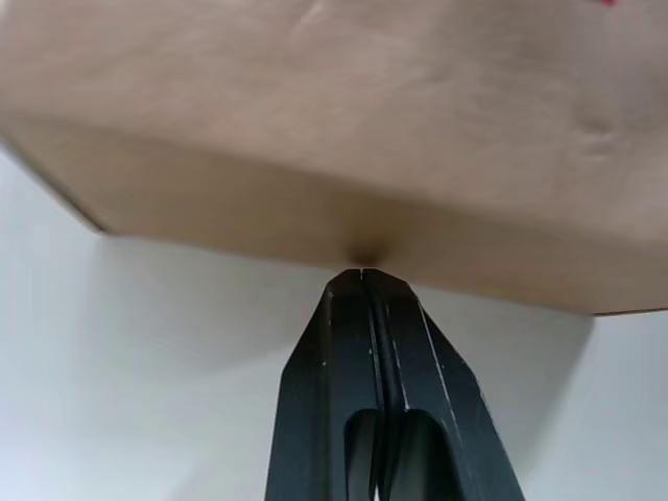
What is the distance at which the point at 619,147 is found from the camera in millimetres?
65

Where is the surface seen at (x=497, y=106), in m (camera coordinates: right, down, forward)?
(0.024, -0.021, 0.060)

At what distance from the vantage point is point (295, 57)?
5.5cm

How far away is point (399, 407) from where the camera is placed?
0.189 feet

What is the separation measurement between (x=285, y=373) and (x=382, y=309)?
0.02 m

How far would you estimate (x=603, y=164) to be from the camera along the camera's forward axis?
0.06 metres

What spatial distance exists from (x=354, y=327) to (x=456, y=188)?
0.090 ft

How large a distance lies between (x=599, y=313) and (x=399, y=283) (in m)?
0.09

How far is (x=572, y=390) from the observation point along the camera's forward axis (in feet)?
0.41

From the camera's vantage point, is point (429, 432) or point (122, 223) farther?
point (122, 223)

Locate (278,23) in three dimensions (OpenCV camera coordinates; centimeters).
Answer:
(-0.8, -3.1, 5.6)

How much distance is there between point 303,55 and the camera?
0.182 feet

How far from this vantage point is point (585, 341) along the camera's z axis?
5.10 inches

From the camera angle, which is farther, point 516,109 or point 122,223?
point 122,223

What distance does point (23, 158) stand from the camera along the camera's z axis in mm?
64

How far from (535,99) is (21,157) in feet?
0.26

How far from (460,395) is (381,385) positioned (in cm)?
1.2

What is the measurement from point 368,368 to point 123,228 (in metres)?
0.07

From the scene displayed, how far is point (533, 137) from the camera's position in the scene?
0.06 meters

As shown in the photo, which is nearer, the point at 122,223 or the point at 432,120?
the point at 432,120

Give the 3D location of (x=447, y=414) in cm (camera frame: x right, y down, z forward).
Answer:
(1.6, 2.3, 5.7)
